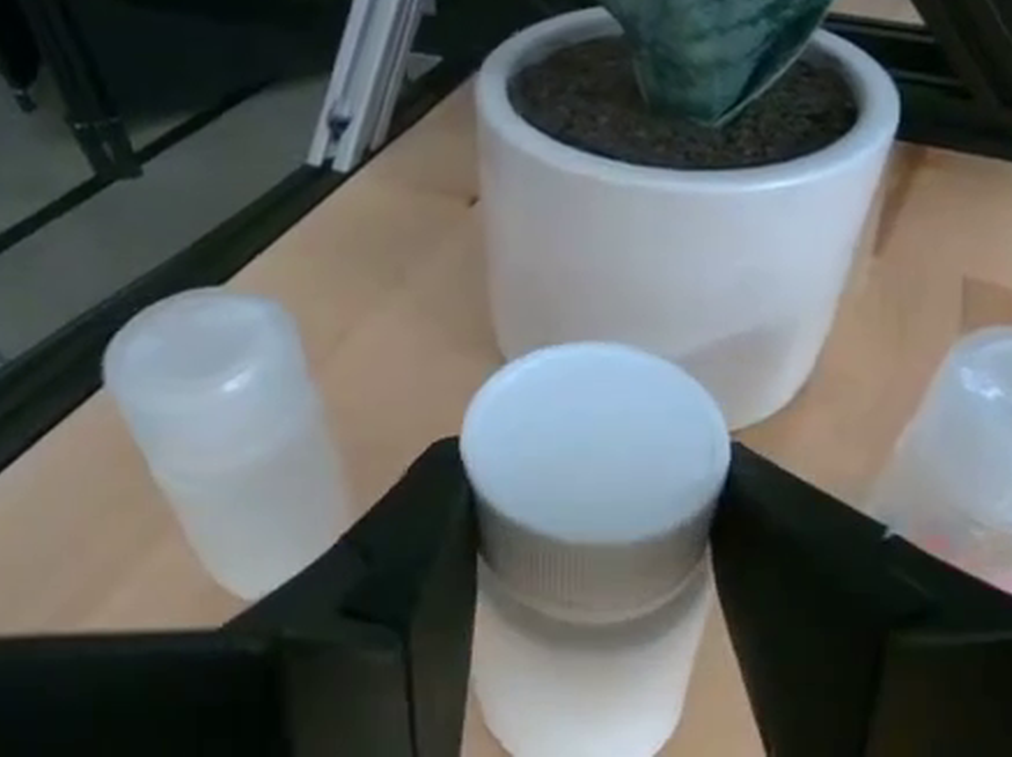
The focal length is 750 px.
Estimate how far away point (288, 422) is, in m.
0.134
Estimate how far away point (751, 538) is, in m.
0.084
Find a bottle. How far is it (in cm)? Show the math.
Pixel: (207, 378)
Opposite edges: (153, 478), (318, 395)
Span in pixels = sqrt((318 - 153)^2 + (478 - 395)^2) = 185 px
Real span ≈ 3.2 cm
Depth = focal length * real span / span in pixels = 750 * 3.2 / 185 = 13.0 cm
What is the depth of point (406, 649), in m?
0.061
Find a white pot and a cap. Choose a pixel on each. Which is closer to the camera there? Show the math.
White pot: at (686, 262), depth ≈ 14.9 cm
Cap: at (594, 424), depth ≈ 9.6 cm
Compare the depths: 9.6 < 14.9
Closer: cap
